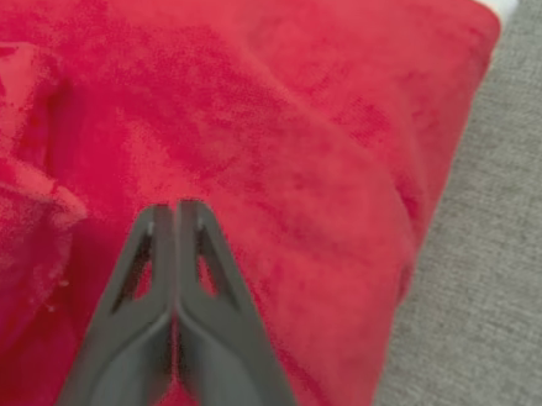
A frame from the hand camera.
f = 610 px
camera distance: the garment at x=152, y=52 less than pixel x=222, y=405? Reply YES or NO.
NO
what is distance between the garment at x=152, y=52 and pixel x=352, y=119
1.6 inches
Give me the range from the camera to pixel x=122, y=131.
4.6 inches
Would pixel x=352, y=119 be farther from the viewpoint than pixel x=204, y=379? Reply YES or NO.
YES
